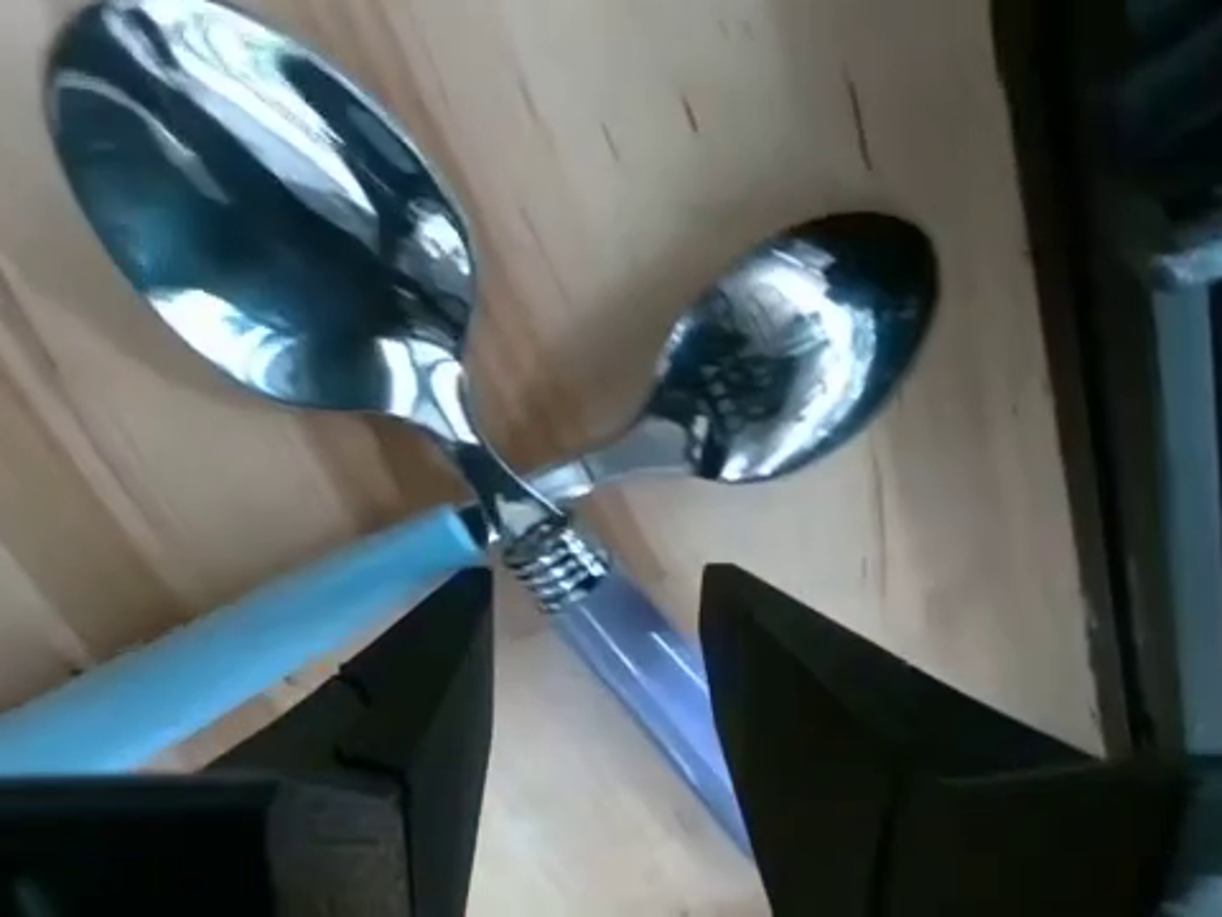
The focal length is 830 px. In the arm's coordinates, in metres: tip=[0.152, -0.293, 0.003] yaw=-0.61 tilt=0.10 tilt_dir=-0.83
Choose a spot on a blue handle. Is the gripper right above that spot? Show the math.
Blue handle: pixel (232, 648)
Where the gripper would land: (598, 581)
Offset right in the image ≈ -0.049 m
Offset up in the image ≈ -0.006 m
Image right, in the arm's axes = (cos(yaw), sin(yaw)) = (cos(-0.61), sin(-0.61)) = (0.820, -0.573)
Image up, in the arm's axes = (-sin(yaw), cos(yaw)) = (0.573, 0.820)
Move = offset right × image right + offset up × image up = -0.049 × (0.820, -0.573) + (-0.006) × (0.573, 0.820) = (-0.044, 0.023) m
Target = tip + move = (0.152, -0.293) + (-0.044, 0.023) = (0.108, -0.270) m
Length of the move = √((-0.044)² + 0.023²) = 0.050 m
Lined up (within 0.02 m)? 0.050 ≥ 0.02, so no
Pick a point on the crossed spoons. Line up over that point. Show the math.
Crossed spoons: pixel (451, 383)
Where the gripper would land: (598, 581)
Offset right in the image ≈ -0.019 m
Offset up in the image ≈ 0.029 m
Image right, in the arm's axes = (cos(yaw), sin(yaw)) = (cos(-0.61), sin(-0.61)) = (0.820, -0.573)
Image up, in the arm's axes = (-sin(yaw), cos(yaw)) = (0.573, 0.820)
Move = offset right × image right + offset up × image up = -0.019 × (0.820, -0.573) + 0.029 × (0.573, 0.820) = (0.001, 0.035) m
Target = tip + move = (0.152, -0.293) + (0.001, 0.035) = (0.153, -0.258) m
Length of the move = √(0.001² + 0.035²) = 0.035 m
Lined up before moving (within 0.02 m)? 0.035 ≥ 0.02, so no
